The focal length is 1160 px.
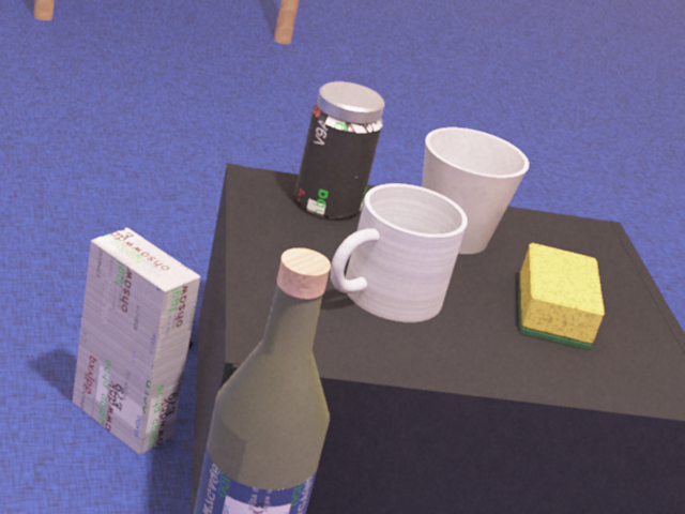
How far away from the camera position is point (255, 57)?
5.926 ft

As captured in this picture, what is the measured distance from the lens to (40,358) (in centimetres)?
105.8

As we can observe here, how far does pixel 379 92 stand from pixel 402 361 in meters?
0.99

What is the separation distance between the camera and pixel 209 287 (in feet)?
3.54

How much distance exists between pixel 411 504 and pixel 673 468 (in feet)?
0.67

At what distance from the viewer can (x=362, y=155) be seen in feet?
3.26

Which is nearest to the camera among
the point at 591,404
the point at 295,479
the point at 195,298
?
the point at 295,479

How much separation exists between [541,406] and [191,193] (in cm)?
65.3

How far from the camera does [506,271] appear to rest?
3.317 feet

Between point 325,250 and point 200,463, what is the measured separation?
20.6 centimetres

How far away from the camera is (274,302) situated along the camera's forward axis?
717 mm

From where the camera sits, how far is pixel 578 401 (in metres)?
0.86

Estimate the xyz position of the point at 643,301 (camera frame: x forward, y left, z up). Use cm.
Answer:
(101.6, -26.4, -3.9)

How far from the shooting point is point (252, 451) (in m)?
0.74

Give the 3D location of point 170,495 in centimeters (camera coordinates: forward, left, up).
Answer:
(94.2, 14.0, -19.3)

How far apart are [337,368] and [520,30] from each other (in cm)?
150.9

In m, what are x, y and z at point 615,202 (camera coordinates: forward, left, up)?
(1.620, -0.382, 0.075)

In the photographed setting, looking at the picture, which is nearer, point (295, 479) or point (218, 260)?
point (295, 479)

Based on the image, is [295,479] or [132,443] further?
[132,443]

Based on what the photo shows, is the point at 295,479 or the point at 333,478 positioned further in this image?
the point at 333,478

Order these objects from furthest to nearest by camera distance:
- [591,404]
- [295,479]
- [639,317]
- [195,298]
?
1. [639,317]
2. [195,298]
3. [591,404]
4. [295,479]

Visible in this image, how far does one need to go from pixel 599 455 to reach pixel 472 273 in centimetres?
19.7

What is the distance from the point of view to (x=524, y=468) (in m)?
0.88
